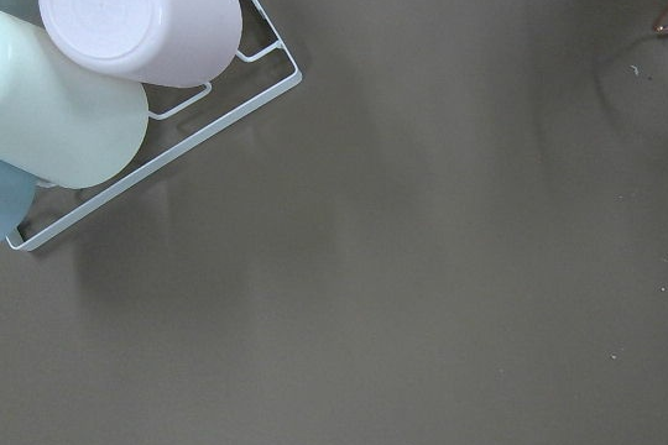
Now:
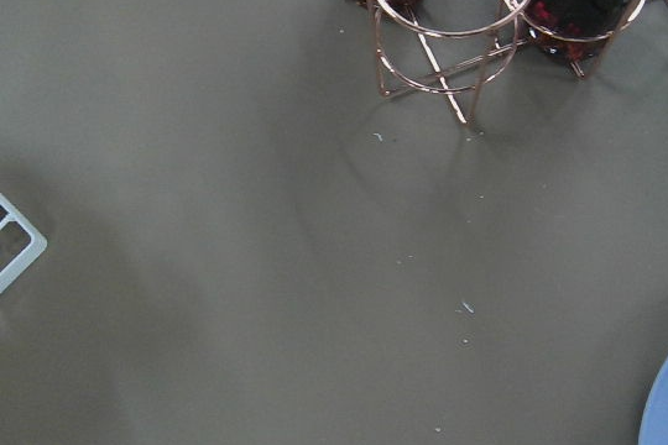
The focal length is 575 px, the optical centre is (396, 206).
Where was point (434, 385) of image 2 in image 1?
[620, 317]
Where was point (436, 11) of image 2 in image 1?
out of view
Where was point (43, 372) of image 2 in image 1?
[276, 190]
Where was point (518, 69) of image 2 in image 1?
out of view
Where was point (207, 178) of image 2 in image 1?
[459, 61]
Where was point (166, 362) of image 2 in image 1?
[383, 217]
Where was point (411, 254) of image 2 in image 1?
[634, 192]
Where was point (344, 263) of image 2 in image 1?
[567, 181]
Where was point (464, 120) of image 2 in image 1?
out of view
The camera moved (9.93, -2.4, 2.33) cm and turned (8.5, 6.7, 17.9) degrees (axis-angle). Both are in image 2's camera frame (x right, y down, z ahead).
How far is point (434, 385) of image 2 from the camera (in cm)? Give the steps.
In image 1: (620, 317)
Lens distortion: small
With the camera's turn undone = (620, 317) rotated by (-8.5, -6.7, -17.9) degrees = (588, 336)
Parallax in x = 588 − 434 = 154 px
Pixels from centre = 588 − 396 = 192 px
Depth = (focal length × move right − pixels from centre × move ahead) ÷ parallax = (575 × 9.93 − 192 × 2.33) ÷ 154 = (5709.75 − 447.36) ÷ 154 = 5262.39 ÷ 154 = 34.2 cm
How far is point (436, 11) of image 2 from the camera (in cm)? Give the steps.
In image 1: out of view, so can't triangulate
Depth ≈ 41.5 cm
